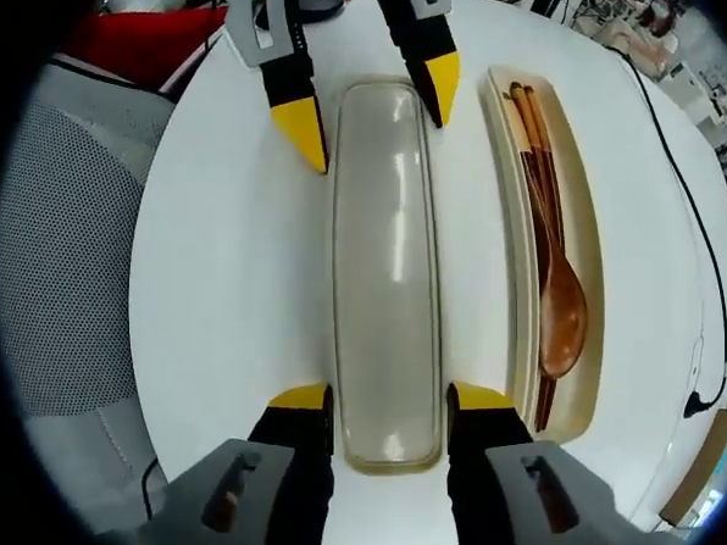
> Looking at this photo, what's the depth of point (251, 382), in cm?
About 12.6 cm.
> Estimate depth: the lid seen at (384, 255). Answer in cm.
About 12.4 cm.
> Let me check the distance from the white table seen at (238, 255) to the lid seen at (384, 255). Answer in cm.
About 8.3 cm.
> Where along the depth axis is the white table seen at (238, 255), counting from the camera, in cm?
About 13.5 cm.
> point (345, 157) further than 5.5 cm from cam
Yep.
